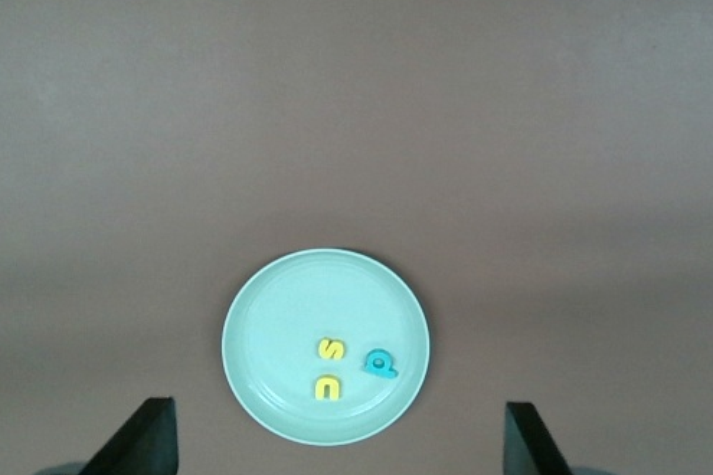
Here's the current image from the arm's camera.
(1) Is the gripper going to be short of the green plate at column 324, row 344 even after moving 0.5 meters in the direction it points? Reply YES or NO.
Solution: NO
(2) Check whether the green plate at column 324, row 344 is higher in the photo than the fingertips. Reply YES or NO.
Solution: YES
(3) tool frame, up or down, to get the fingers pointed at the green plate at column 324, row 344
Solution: down
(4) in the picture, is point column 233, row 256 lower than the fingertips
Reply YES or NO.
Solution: NO
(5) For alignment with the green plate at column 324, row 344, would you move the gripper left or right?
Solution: left
